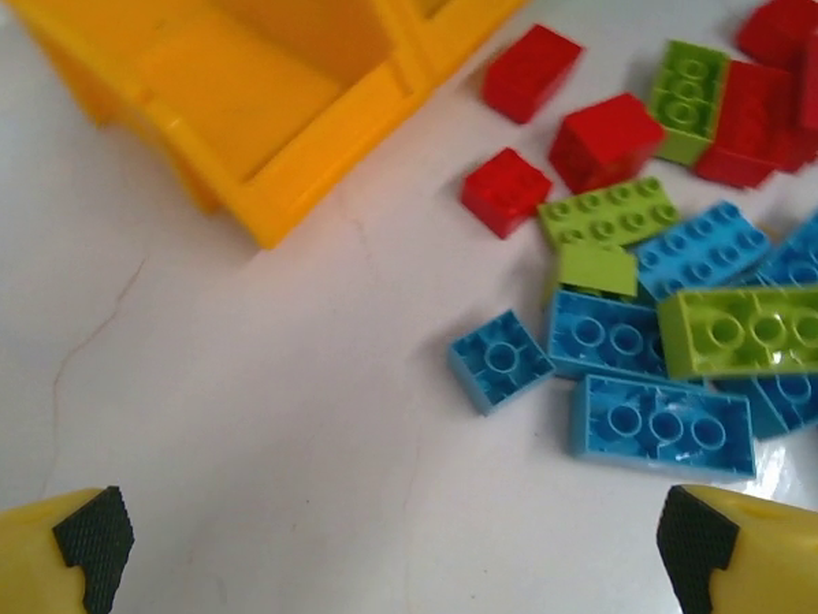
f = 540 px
After mirroring the image left-to-right, is the lime green brick located at x=691, y=78 on the left or right side? Left.
Swinging the camera to the left, is the lime green brick located at x=691, y=78 lost from view earlier or later than the middle of the current shot? Earlier.
In a NumPy image array indexed as img[row, col] with row 0 at the top, is the row index of the lime green brick located at x=691, y=78 larger than that of the blue brick located at x=497, y=361? No.
